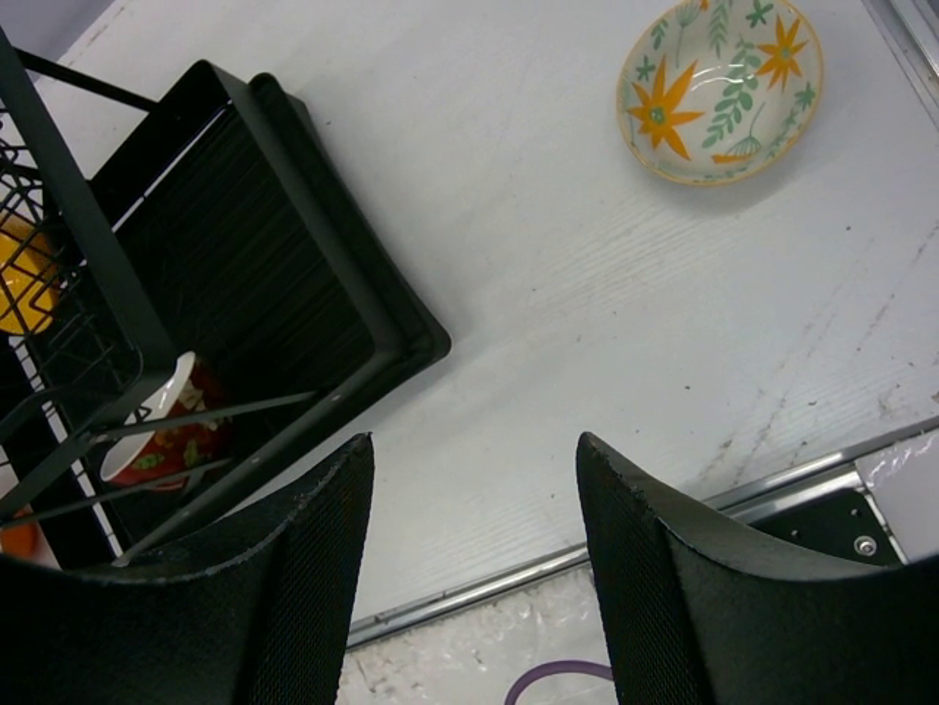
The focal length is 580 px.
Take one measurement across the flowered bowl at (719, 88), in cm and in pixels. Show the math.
True size ≈ 12.0 cm
Opposite edges: (618, 92), (820, 92)
Size in pixels = 820 − 618 = 202 px
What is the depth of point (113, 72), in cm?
61.6
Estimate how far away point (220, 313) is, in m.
0.548
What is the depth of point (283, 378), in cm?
52.2
